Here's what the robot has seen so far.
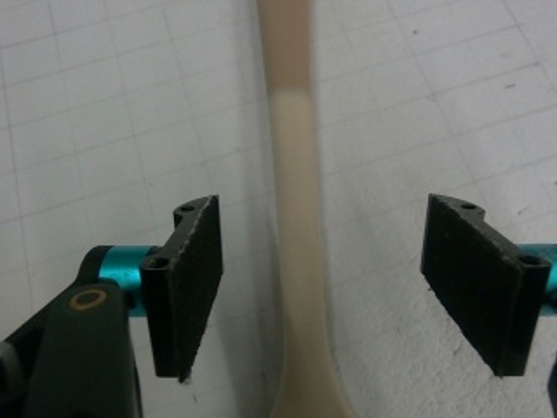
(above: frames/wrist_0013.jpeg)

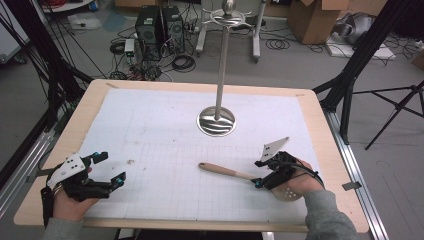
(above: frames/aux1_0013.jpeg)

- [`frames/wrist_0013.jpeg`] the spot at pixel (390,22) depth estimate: 160 mm
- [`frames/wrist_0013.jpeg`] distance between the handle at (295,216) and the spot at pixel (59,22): 136 mm
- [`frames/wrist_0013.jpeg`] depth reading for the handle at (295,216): 138 mm
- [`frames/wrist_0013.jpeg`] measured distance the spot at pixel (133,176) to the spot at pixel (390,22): 124 mm
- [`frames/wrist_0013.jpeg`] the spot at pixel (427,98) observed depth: 149 mm
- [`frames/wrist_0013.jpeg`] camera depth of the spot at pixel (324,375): 122 mm
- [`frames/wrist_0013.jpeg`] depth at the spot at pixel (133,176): 144 mm
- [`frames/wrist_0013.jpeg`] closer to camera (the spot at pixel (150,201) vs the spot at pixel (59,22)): the spot at pixel (150,201)
